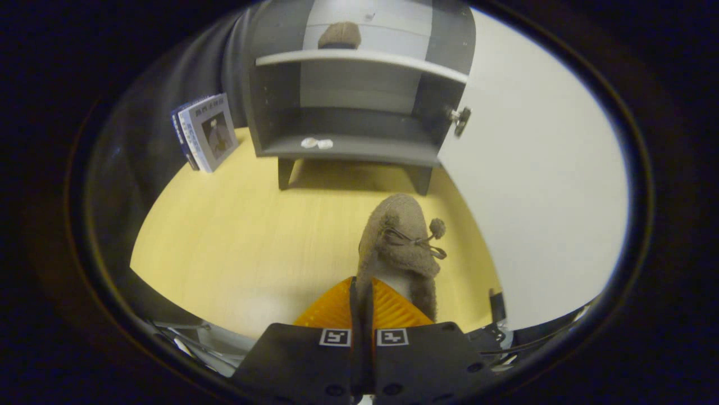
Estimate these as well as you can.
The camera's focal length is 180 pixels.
The grey shoe cabinet near x=359, y=102 lies at roughly 47.5 cm from the camera.
Seen from the camera, the small metal hinge near x=459, y=119 lies at a depth of 23.8 cm.
distance from the spot at pixel x=244, y=189 to the spot at pixel x=313, y=231 is roughly 22.8 cm
Comparing the pale yellow wooden bench near x=236, y=237 and the spot at pixel x=430, y=167, the more distant object is the spot at pixel x=430, y=167.
Along the viewing axis, the spot at pixel x=483, y=251 lies beyond the spot at pixel x=315, y=283 by 8.2 cm.
From the small metal hinge near x=459, y=119 to the grey shoe cabinet near x=359, y=102 it is 36.0 cm.
Of the spot at pixel x=329, y=283 and the spot at pixel x=244, y=189, the one farther from the camera is the spot at pixel x=244, y=189.
The actual distance between the spot at pixel x=333, y=131 and the pale yellow wooden bench near x=236, y=237 is close to 31.9 cm.
